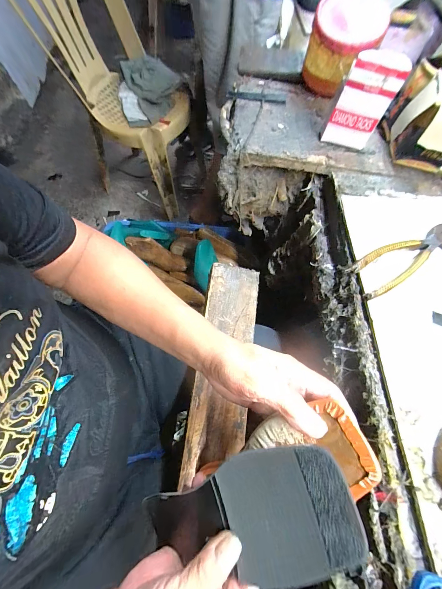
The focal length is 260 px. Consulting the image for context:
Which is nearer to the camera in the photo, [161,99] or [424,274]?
[424,274]

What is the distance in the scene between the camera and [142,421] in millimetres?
393

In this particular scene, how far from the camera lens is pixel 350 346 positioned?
0.315m

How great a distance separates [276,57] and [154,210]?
828 millimetres

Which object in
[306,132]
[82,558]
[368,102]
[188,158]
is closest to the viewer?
[82,558]

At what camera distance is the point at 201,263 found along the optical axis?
2.252 ft

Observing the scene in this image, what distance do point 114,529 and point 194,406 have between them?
0.601 feet

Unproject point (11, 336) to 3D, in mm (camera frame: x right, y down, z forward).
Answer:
(-161, 32, 196)

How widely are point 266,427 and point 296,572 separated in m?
0.096

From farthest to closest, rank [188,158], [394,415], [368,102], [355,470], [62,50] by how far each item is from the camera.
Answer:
[188,158]
[62,50]
[368,102]
[394,415]
[355,470]

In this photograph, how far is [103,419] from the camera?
28.6 centimetres

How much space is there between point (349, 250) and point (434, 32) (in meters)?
0.534

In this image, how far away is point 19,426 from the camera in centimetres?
21.5

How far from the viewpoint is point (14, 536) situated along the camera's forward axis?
209 millimetres

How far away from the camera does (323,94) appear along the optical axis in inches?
19.59

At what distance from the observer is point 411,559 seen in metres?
0.226

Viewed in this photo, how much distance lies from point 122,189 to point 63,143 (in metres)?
0.462

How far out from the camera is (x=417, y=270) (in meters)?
0.320

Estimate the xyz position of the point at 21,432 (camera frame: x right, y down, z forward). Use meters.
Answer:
(-0.167, 0.116, 0.214)

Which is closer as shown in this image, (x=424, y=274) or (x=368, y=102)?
(x=424, y=274)

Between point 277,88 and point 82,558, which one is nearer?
point 82,558

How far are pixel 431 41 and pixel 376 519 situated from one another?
2.624 feet

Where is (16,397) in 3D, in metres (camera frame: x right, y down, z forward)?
(-0.167, 0.084, 0.208)
